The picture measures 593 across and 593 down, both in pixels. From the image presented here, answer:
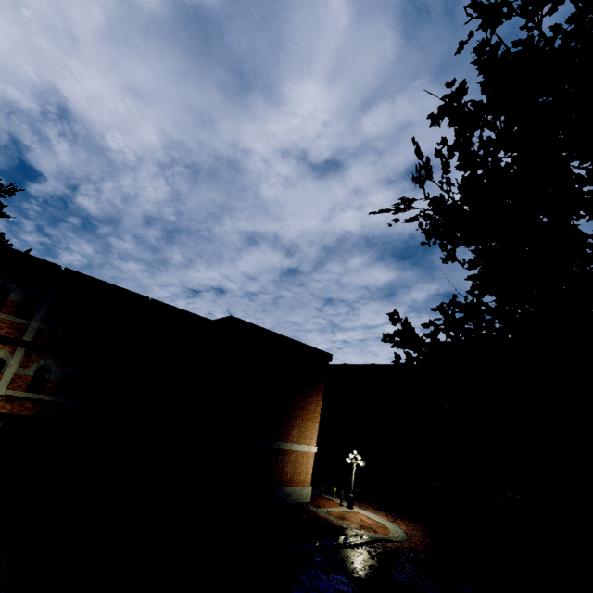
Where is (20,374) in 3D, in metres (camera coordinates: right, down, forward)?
(-11.47, 3.26, 12.34)

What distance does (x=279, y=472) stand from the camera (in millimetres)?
19578

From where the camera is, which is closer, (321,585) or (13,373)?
(321,585)

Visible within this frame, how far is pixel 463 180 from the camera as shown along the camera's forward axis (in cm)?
347

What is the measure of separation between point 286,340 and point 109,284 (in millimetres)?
11556

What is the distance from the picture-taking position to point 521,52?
10.4ft

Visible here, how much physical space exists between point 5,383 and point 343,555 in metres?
16.3

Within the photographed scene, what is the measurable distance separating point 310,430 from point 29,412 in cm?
1627

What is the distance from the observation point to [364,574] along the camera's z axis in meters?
12.3

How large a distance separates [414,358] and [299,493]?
2163 cm

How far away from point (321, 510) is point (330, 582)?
8717mm

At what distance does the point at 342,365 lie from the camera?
4481 centimetres

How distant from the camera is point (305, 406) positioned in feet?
71.9

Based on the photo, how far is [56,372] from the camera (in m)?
13.1

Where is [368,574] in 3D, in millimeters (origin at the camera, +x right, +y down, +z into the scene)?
(2974, 11533, 12281)

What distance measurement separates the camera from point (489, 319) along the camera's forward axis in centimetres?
196

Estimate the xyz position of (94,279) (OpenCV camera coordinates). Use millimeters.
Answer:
(-9686, -824, 14250)

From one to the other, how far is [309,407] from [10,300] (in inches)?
715

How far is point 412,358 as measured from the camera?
2.83 m
